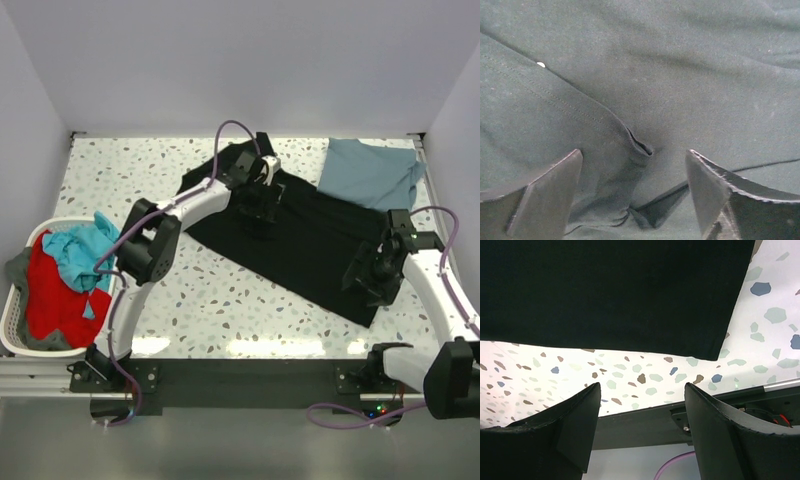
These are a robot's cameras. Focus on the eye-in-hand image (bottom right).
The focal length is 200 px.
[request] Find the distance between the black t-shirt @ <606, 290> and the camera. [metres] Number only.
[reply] 0.184
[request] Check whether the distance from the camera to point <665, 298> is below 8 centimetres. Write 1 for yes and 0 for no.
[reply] 0
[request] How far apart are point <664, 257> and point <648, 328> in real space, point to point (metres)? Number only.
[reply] 0.070
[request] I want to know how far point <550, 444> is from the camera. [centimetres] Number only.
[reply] 6.9
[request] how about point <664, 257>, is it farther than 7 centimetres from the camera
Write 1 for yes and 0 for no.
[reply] 1
